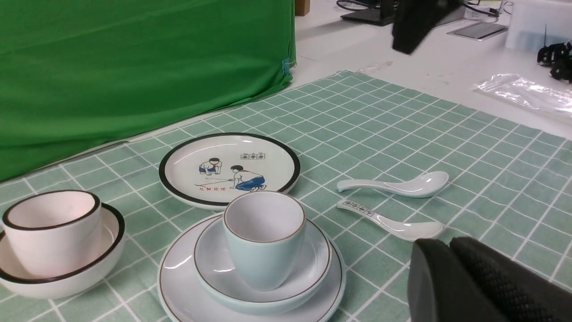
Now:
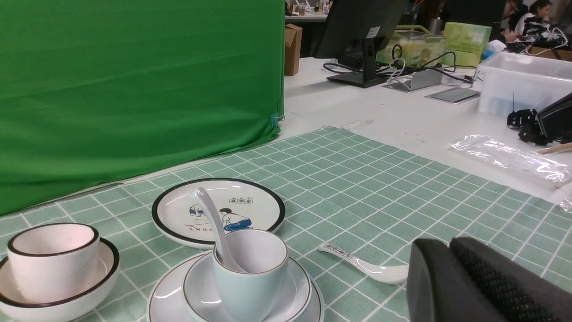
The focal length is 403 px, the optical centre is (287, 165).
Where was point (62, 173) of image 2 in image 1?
[63, 134]
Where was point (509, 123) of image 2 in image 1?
[540, 59]
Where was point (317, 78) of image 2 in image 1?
[330, 17]
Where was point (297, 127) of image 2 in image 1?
[311, 73]
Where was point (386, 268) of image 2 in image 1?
[410, 225]
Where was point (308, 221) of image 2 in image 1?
[325, 176]
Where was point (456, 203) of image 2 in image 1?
[484, 150]
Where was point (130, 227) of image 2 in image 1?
[137, 189]
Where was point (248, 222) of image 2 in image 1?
[261, 179]
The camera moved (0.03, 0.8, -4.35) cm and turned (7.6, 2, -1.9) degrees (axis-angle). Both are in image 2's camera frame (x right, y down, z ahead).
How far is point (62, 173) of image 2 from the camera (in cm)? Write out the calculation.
In image 1: (63, 134)
Lens distortion: small
Corrected for the turn = (63, 134) rotated by (-7.6, -2, 1.9) degrees = (45, 180)
Disparity in x = 45 − 62 = -17 px
Pixels from centre = 45 − 287 = -242 px
Depth = (focal length × move right − pixels from centre × move ahead) ÷ disparity = (403 × 0.03 − (-242) × (-4.35)) ÷ (-17) = (12.09 − 1052.7) ÷ (-17) = -1040.61 ÷ (-17) = 61.2 cm
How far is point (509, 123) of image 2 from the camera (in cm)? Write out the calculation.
In image 1: (540, 59)
Lens distortion: small
Corrected for the turn = (540, 59) rotated by (-7.6, -2, 1.9) degrees = (517, 124)
Disparity in x = 517 − 509 = 8 px, too small to triangulate
Depth by eye ≈ 121.3 cm
